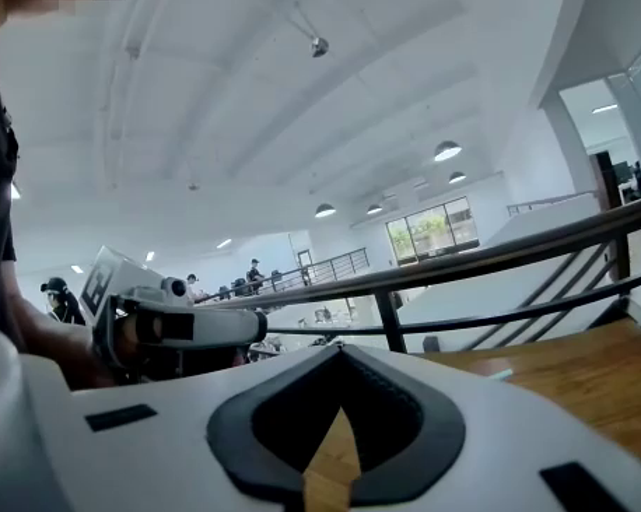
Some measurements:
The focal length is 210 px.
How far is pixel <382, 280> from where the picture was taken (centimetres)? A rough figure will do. Looks like 78 centimetres.
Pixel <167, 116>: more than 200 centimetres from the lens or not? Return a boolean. true
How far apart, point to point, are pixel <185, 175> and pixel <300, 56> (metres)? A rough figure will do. 3.51 metres
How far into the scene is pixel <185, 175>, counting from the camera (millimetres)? It's 4169 millimetres away.
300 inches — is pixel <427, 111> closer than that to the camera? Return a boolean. true
